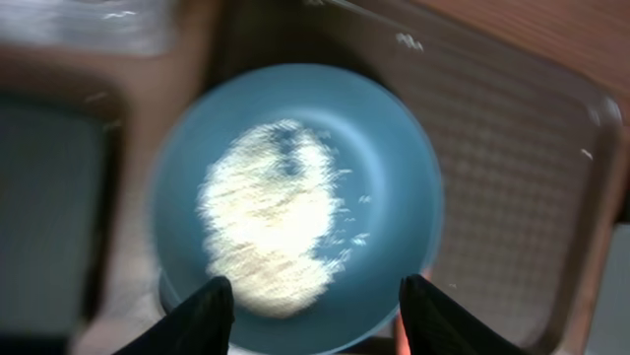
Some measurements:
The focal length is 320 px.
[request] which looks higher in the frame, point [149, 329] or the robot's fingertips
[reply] The robot's fingertips.
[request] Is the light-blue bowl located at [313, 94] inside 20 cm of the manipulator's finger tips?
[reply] Yes.
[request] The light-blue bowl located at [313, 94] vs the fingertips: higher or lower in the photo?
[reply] Higher.
